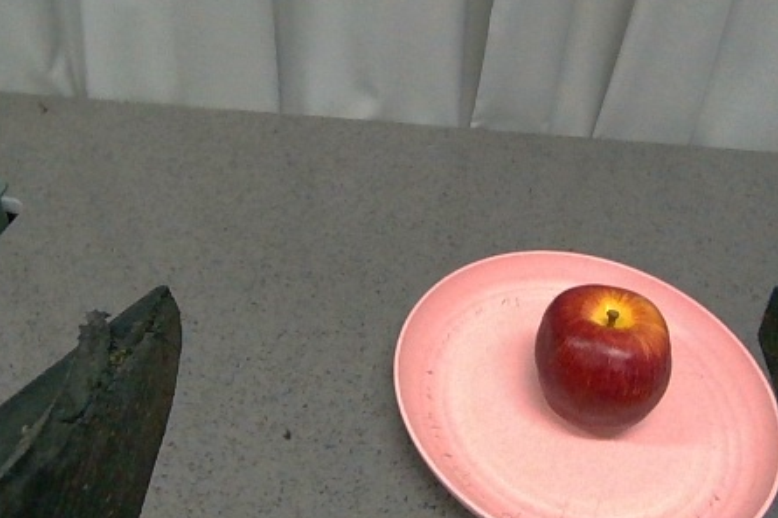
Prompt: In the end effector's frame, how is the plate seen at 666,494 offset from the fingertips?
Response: Go 13.8 cm right, 27.4 cm down and 16.6 cm forward.

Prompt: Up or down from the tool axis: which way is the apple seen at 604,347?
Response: In the gripper frame, the vertical direction toward the apple seen at 604,347 is down.

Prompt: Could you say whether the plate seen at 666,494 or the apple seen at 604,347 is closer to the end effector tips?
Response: My pick is the apple.

